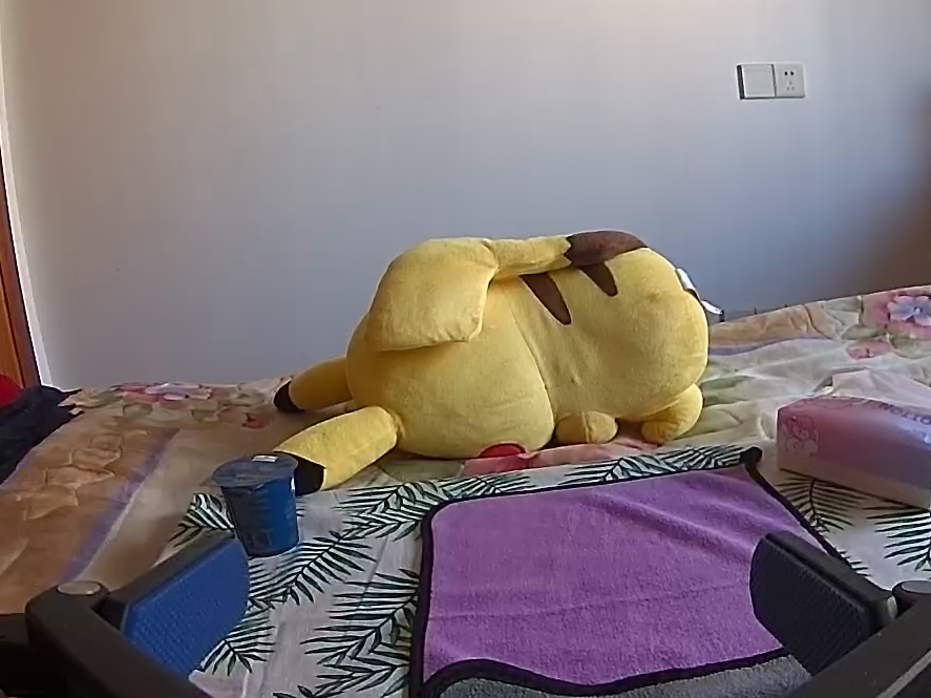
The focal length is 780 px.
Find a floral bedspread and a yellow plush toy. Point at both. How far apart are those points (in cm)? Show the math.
Floral bedspread: at (98, 500), depth ≈ 66.0 cm
Yellow plush toy: at (477, 347), depth ≈ 74.9 cm
Offset across the image ≈ 38.6 cm
Depth offset = 74.9 - 66.0 = 8.9 cm
Straight-line distance = √(offset across the image² + depth offset²) = √(38.6² + 8.9²) = 39.6 cm
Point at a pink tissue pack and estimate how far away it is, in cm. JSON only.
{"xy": [891, 452], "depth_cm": 54.0}
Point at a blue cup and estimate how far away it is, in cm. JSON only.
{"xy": [255, 485], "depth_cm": 54.7}
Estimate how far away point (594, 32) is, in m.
1.64
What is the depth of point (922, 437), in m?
0.52
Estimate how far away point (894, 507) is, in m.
0.54
